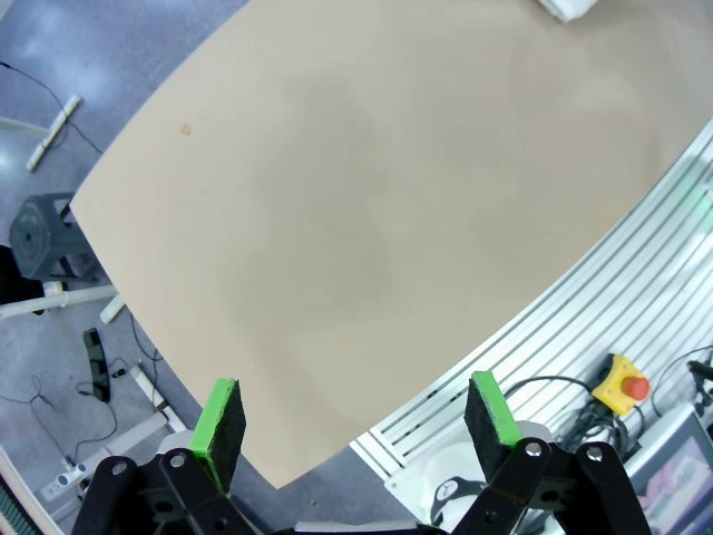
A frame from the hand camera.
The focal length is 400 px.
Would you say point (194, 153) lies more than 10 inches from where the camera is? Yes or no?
Yes
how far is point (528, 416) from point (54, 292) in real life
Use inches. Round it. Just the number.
77
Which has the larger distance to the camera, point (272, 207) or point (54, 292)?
point (54, 292)
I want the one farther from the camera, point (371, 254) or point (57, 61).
point (57, 61)
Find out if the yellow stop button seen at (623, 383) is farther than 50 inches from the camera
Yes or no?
No
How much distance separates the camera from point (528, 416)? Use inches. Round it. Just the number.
25
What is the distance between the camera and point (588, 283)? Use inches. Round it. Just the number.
24
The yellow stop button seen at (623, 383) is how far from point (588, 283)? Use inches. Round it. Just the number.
7
